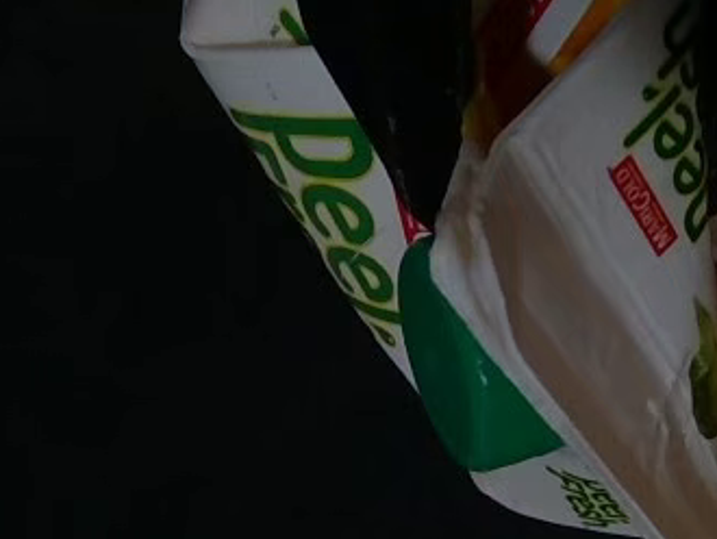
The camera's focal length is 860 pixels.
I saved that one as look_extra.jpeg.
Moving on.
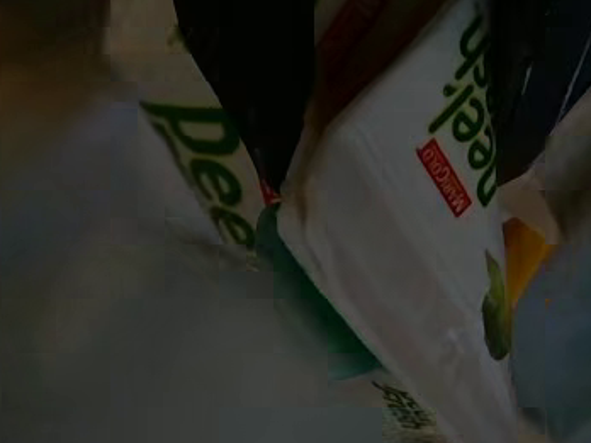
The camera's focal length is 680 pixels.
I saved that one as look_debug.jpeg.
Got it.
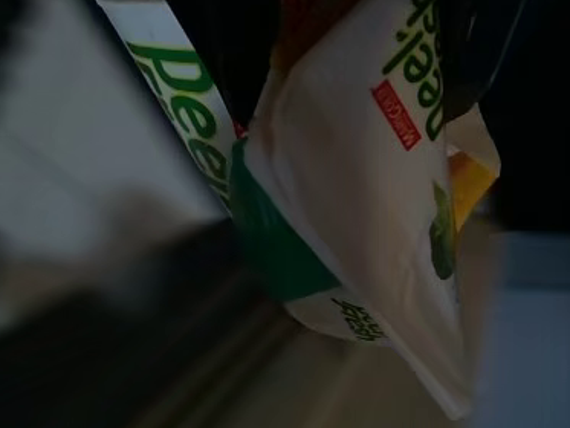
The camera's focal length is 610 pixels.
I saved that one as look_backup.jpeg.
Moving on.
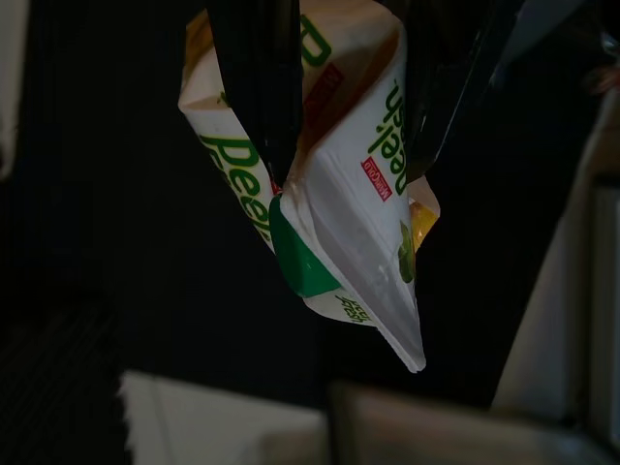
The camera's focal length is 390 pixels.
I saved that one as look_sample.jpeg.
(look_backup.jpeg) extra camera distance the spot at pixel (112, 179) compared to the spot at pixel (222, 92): 777 mm
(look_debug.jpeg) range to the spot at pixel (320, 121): 81 mm
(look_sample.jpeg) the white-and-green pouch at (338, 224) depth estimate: 81 mm
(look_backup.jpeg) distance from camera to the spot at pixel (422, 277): 80 mm
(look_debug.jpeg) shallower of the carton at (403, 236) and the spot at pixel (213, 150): the carton at (403, 236)
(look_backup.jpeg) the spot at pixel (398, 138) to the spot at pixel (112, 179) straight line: 824 mm
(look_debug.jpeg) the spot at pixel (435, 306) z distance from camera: 92 mm
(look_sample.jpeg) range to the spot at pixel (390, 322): 91 mm
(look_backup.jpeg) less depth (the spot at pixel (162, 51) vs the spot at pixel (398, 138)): the spot at pixel (398, 138)
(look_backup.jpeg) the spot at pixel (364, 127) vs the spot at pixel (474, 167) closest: the spot at pixel (364, 127)
